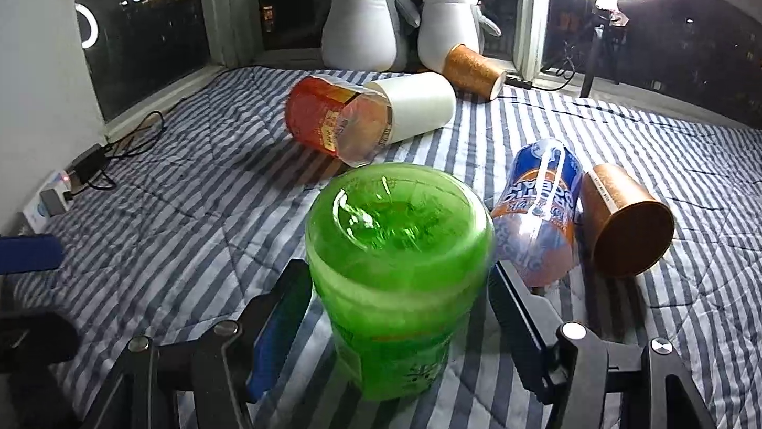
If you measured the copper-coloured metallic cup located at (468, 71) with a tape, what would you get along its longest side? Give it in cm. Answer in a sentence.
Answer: The maximum extent of the copper-coloured metallic cup located at (468, 71) is roughly 9.6 centimetres.
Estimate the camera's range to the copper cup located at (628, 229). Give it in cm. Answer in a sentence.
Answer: The copper cup located at (628, 229) is at a depth of 20.1 centimetres.
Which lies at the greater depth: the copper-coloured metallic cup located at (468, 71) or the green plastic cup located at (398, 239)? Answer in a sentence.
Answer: Comparing the copper-coloured metallic cup located at (468, 71) with the green plastic cup located at (398, 239), the object at greater depth is the copper-coloured metallic cup.
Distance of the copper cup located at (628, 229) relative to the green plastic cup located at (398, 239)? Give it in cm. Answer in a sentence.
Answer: The distance from the green plastic cup located at (398, 239) to the copper cup located at (628, 229) is 20.5 centimetres.
